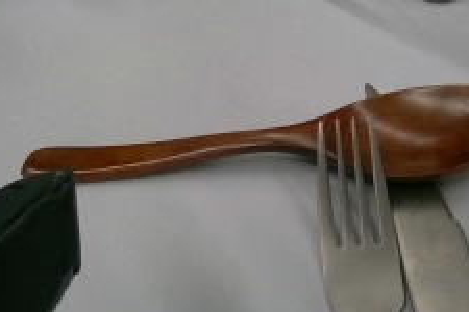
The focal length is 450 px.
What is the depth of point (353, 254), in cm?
14.1
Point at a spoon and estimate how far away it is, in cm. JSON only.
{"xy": [445, 125], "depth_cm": 14.6}
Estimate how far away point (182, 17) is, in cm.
24.5
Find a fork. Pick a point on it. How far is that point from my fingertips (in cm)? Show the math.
Where the fingertips would meet: at (283, 176), depth: about 11.2 cm
Fork: at (359, 252), depth: about 14.1 cm
Ahead = object depth - fingertip depth = 14.1 - 11.2 = 2.9 cm
Right of the fingertips: about 2.6 cm
Down from the fingertips: about 2.6 cm
Distance = sqrt(ahead^2 + right^2 + down^2) = sqrt(2.9^2 + 2.6^2 + 2.6^2) = 4.7 cm
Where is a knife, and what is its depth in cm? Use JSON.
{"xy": [442, 279], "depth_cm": 13.2}
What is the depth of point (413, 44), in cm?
20.2
